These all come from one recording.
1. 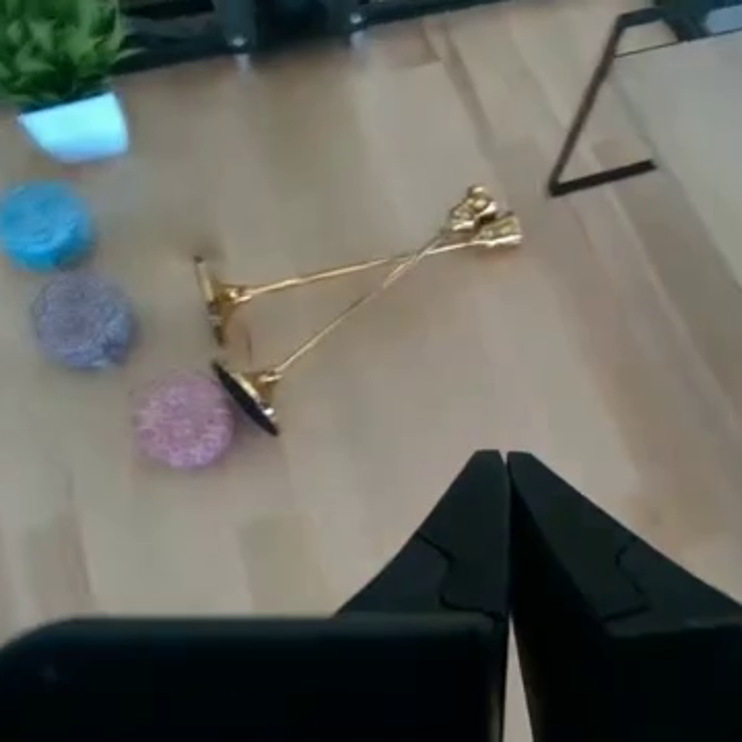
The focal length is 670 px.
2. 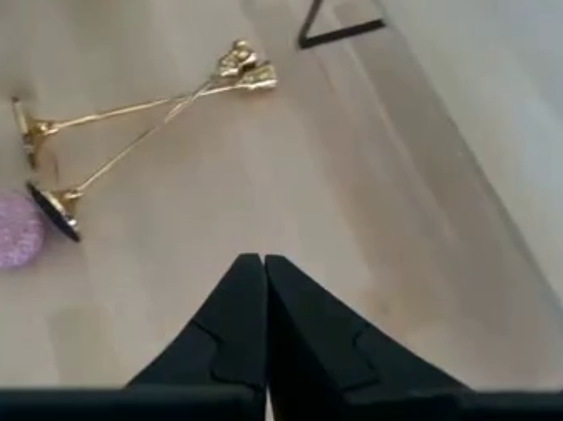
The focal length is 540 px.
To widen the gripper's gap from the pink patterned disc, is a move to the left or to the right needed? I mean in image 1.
Right.
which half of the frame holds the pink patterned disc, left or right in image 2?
Left.
